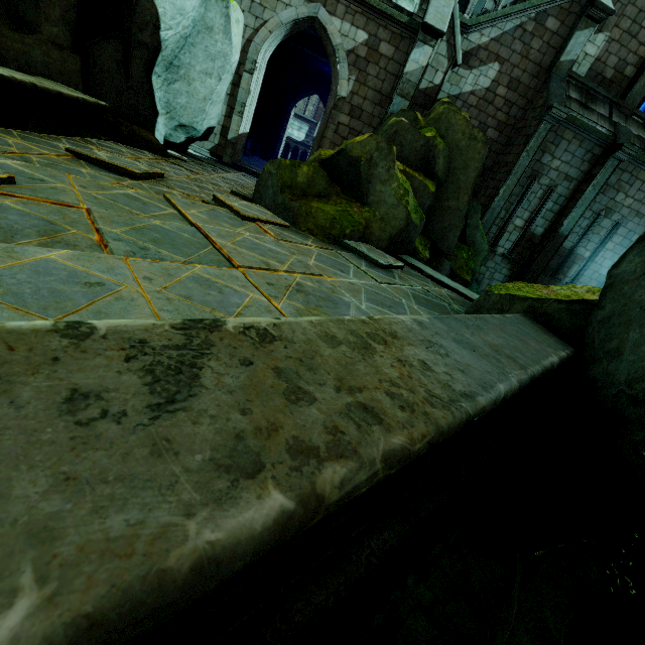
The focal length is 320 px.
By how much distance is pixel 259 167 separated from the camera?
14852 millimetres

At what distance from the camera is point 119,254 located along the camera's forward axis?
2674 millimetres

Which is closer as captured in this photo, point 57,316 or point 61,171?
point 57,316

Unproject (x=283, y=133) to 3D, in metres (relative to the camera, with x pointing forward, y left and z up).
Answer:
(21.27, 2.56, 12.46)

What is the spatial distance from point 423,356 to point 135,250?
2630 mm

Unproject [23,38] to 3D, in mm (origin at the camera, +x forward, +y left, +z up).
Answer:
(5750, 5328, 5058)

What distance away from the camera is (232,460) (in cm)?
67

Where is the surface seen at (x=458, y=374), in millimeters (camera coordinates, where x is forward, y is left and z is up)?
(1527, -642, -246)

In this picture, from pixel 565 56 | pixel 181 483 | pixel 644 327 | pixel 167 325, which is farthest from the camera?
pixel 565 56

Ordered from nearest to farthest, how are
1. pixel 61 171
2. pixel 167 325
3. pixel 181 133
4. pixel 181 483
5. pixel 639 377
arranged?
pixel 181 483 < pixel 167 325 < pixel 639 377 < pixel 61 171 < pixel 181 133

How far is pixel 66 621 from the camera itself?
394mm

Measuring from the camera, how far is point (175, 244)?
333 cm

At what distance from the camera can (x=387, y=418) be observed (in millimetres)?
1005

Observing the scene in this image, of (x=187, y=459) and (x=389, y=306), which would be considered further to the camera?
(x=389, y=306)

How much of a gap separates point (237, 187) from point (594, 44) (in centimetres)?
1418

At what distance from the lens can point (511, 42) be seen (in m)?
11.7

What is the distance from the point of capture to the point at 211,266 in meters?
3.15

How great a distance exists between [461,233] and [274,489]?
11.8 m

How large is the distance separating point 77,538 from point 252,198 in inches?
297

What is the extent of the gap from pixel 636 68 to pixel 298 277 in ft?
56.1

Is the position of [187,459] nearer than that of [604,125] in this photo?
Yes

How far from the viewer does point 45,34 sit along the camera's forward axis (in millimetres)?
5984

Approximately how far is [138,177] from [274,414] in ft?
19.1
